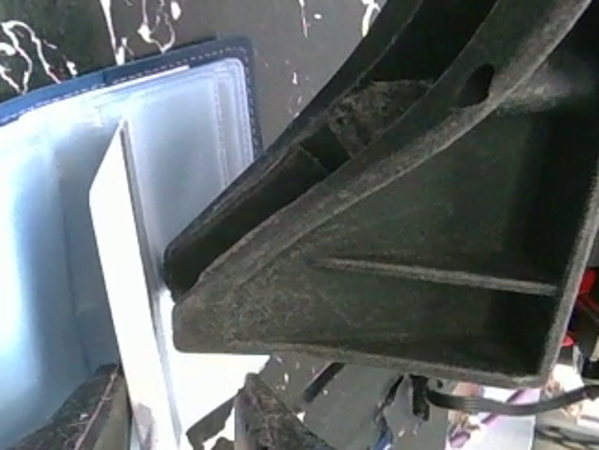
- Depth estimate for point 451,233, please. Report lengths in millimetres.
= 156
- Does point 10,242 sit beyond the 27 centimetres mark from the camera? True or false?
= false
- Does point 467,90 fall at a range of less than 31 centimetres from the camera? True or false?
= true
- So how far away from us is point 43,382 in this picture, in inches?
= 6.1
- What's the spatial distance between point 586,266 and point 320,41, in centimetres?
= 13.7
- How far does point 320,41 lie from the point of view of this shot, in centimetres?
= 26.3
